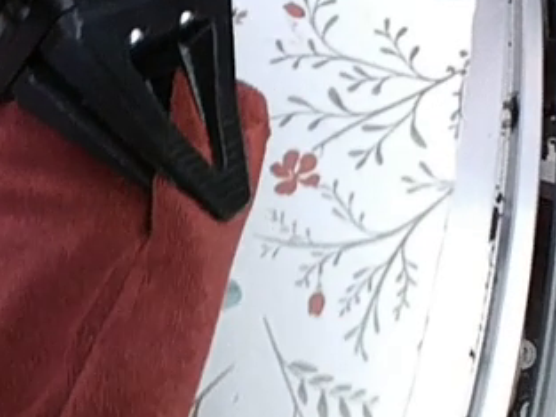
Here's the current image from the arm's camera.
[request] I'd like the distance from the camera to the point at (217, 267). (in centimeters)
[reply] 19.3 centimeters
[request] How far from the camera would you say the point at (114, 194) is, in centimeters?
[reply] 20.9 centimeters
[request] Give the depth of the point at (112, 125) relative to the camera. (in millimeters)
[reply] 173 millimeters
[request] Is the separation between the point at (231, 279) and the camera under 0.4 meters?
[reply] yes
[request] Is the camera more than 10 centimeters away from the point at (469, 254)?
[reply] yes
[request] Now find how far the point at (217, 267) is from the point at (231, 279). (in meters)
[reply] 0.010 meters
